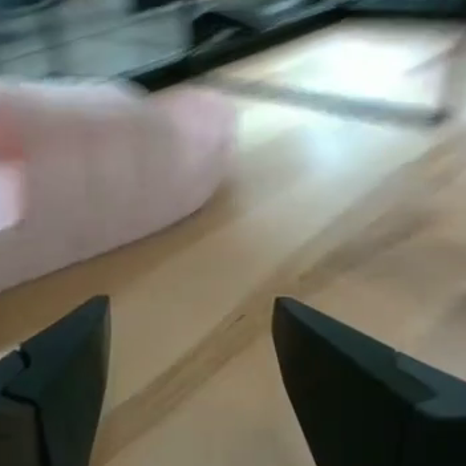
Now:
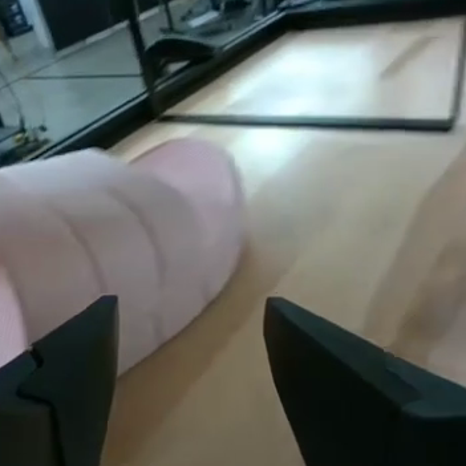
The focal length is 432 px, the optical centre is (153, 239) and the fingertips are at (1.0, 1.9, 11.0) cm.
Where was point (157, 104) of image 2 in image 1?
[196, 65]
